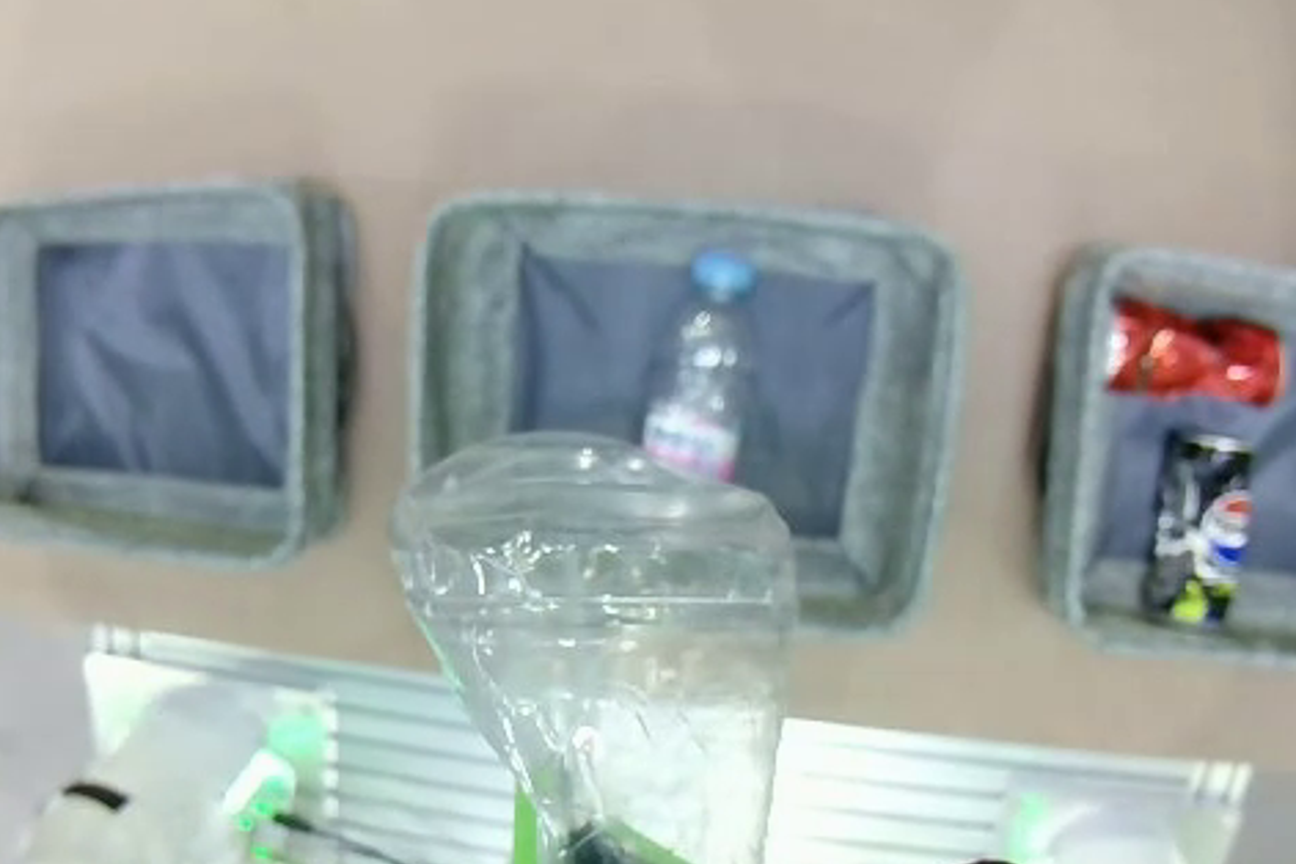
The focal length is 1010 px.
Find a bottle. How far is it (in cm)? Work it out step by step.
Location: (689, 425)
Edge pixels: (669, 354), (747, 370)
Span in the image = √((747 - 669)² + (370 - 354)²) = 80 px
True span ≈ 4.4 cm
Distance from the camera = focal length · true span / span in the image = 1010 · 4.4 / 80 = 55.5 cm
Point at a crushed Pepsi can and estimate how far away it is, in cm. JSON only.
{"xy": [1203, 507], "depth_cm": 50.5}
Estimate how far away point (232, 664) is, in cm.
85.1
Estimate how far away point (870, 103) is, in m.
0.516
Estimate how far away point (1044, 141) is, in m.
0.502
